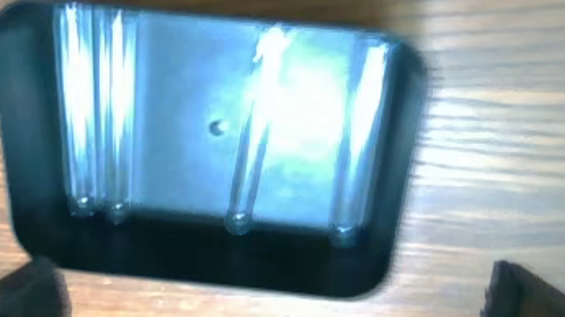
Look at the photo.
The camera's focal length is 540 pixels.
Along the gripper's pointing direction, how far is the fingertip plane from the tray at (195,258)?
[A] 23.0 cm
[B] 13.3 cm
Answer: [B] 13.3 cm
Which way is the tray at (195,258) from the gripper, left or right?
[A] right
[B] left
Answer: [B] left
